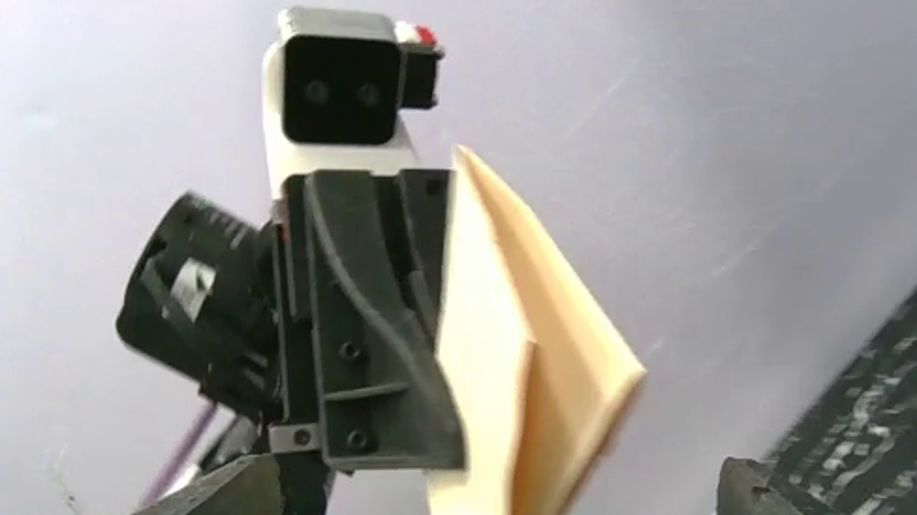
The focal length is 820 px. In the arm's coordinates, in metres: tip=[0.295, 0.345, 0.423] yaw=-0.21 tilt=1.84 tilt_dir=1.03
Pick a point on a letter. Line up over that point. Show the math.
Letter: at (527, 412)
Going straight down, the gripper lands: below the image
Error right in the image ≈ 0.005 m
Error up in the image ≈ 0.020 m
Image right, in the arm's axes = (cos(yaw), sin(yaw)) = (cos(-0.21), sin(-0.21)) = (0.978, -0.208)
Image up, in the arm's axes = (-sin(yaw), cos(yaw)) = (0.208, 0.978)
Move = error right × image right + error up × image up = 0.005 × (0.978, -0.208) + 0.020 × (0.208, 0.978) = (0.009, 0.019) m
New position = tip + move = (0.295, 0.345) + (0.009, 0.019) = (0.304, 0.364) m
Length of the move = √(0.009² + 0.019²) = 0.021 m
Lined up already (within 0.02 m)? 0.021 ≥ 0.02, so no
